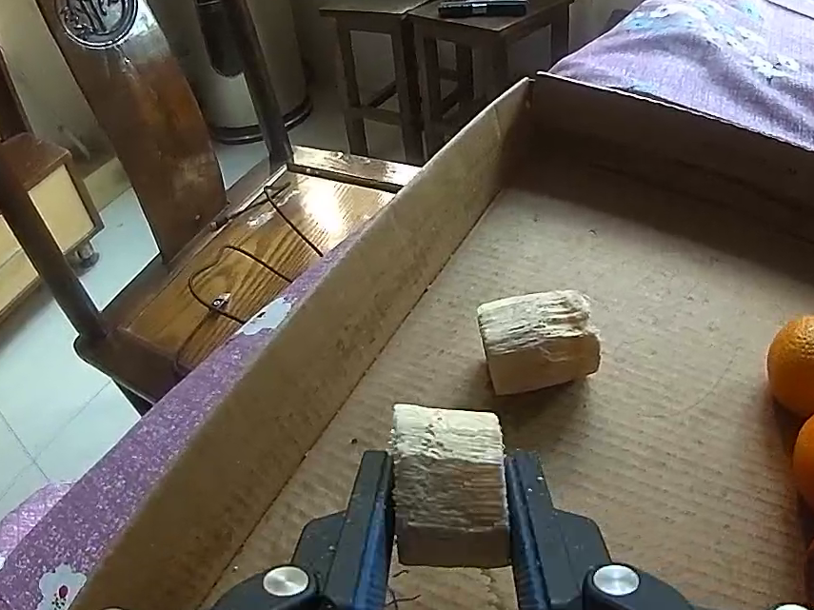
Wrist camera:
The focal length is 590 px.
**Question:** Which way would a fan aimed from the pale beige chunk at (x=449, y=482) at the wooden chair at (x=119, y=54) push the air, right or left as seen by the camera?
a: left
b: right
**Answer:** a

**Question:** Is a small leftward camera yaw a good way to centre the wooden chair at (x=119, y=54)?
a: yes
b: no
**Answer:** a

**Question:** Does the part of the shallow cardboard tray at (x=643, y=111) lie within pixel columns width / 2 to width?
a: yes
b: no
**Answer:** a

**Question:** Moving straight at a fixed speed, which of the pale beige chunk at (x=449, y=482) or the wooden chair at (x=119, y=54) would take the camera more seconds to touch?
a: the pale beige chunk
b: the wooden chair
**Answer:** b

